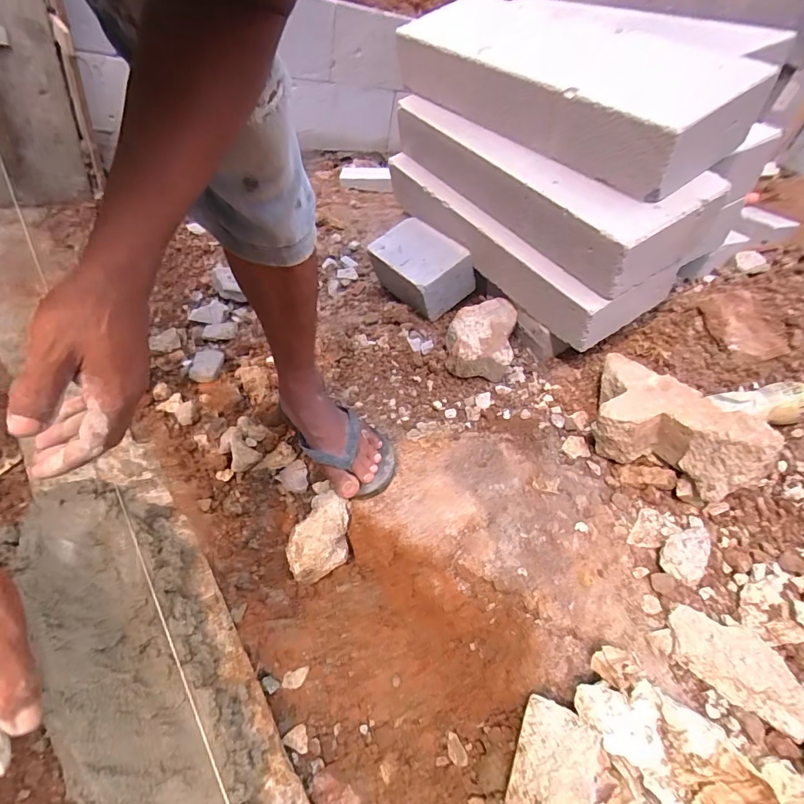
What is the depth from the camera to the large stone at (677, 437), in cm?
63.5
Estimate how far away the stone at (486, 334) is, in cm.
81.5
